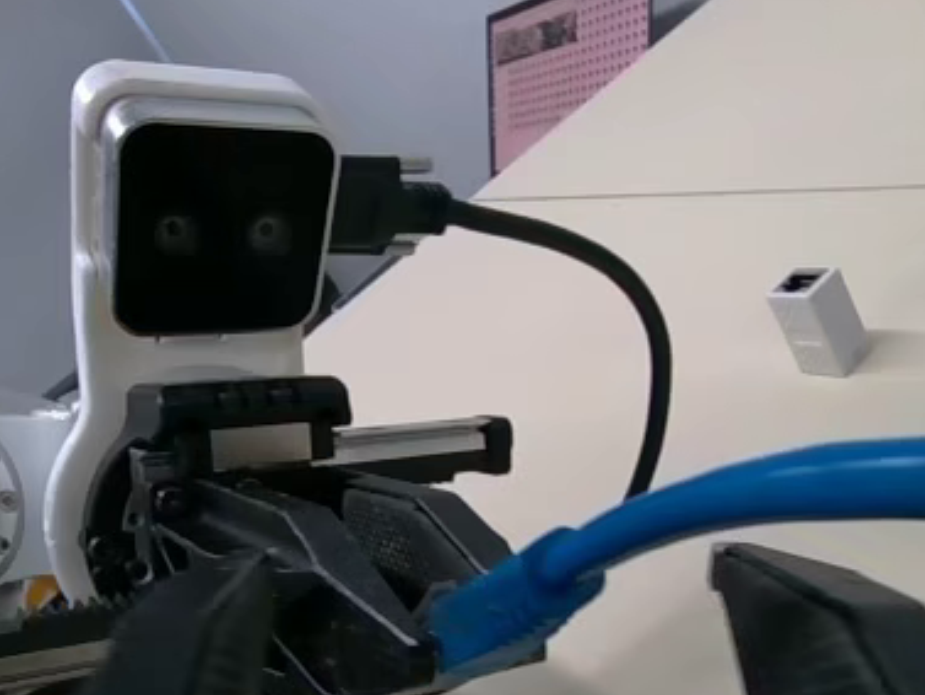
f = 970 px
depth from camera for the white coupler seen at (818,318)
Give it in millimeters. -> 310 mm
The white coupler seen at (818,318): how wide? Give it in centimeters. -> 2.2 cm
